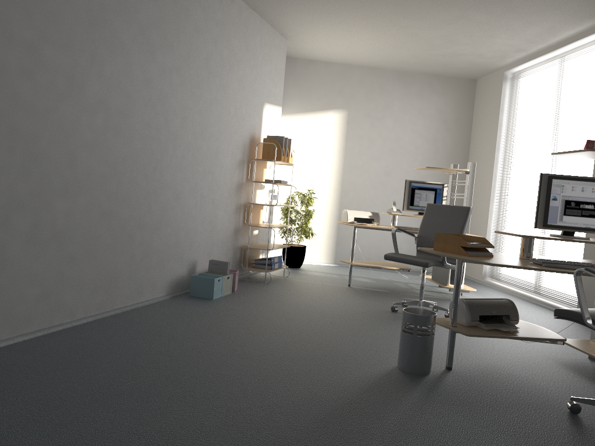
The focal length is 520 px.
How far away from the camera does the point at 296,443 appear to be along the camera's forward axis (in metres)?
2.13

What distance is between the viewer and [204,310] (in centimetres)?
426

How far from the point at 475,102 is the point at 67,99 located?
6267mm

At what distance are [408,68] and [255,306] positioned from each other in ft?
15.4

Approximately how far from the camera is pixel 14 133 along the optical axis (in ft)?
9.72

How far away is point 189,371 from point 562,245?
14.8ft

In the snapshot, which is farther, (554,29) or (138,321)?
(554,29)

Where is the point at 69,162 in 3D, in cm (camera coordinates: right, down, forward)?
(-150, -39, 338)

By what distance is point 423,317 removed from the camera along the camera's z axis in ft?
10.2

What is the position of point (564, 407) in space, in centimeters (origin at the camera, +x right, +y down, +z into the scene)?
(144, 100, 279)

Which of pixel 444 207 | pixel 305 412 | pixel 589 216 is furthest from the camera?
pixel 444 207

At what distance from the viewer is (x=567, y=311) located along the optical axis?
2.69 metres

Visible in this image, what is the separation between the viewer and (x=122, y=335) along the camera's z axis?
3.41 metres

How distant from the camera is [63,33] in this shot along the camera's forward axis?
127 inches

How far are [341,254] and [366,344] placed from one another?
13.4 ft

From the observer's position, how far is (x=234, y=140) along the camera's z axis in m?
5.55

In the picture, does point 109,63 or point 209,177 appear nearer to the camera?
point 109,63

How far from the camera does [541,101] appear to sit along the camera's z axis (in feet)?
21.2

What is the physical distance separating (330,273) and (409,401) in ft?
14.0

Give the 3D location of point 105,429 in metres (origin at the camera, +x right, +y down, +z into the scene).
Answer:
(-0.79, 0.85, 2.12)

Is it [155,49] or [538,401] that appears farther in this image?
[155,49]

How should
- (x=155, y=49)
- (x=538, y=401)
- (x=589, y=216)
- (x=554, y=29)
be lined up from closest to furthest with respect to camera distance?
(x=538, y=401) → (x=589, y=216) → (x=155, y=49) → (x=554, y=29)

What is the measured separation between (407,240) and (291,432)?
594 cm
